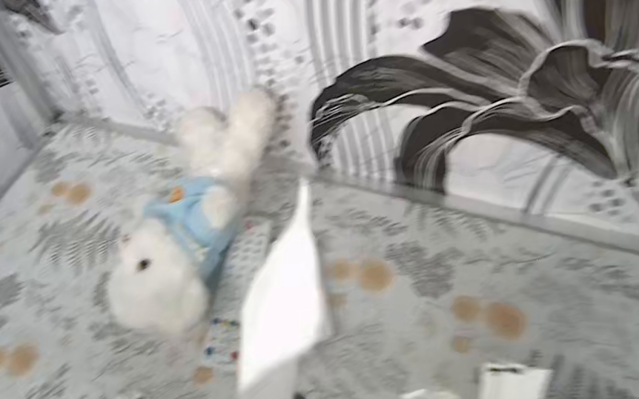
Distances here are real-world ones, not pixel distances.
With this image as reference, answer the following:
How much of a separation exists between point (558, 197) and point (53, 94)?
82.2cm

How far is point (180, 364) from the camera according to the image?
0.585 m

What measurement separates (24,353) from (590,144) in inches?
27.57

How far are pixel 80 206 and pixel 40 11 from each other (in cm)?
28.6

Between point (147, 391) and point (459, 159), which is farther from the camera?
point (459, 159)

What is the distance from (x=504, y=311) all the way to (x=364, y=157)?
0.813ft

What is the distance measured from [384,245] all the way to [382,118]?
0.149m

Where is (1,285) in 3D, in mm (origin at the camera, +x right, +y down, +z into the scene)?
(-442, 109, 666)

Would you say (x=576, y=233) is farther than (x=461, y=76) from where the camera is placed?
Yes

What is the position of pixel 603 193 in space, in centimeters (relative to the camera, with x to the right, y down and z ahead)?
(32.2, -1.1, 61.4)

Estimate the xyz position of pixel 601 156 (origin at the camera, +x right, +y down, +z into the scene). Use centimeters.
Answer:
(30.3, -4.8, 57.5)

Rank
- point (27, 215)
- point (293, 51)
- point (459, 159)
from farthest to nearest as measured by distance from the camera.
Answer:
point (27, 215), point (459, 159), point (293, 51)

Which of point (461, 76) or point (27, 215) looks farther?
point (27, 215)

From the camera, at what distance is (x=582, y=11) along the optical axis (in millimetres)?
463

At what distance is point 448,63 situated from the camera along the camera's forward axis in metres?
0.549

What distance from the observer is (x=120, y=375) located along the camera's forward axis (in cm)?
58.4

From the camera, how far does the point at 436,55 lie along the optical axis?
546mm

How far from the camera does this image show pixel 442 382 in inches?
21.66

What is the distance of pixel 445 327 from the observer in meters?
0.581

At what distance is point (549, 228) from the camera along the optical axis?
2.103 ft

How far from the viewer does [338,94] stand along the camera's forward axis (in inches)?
25.04

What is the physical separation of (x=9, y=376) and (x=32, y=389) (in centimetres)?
4.0

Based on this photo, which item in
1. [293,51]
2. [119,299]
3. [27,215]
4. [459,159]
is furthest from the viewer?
[27,215]
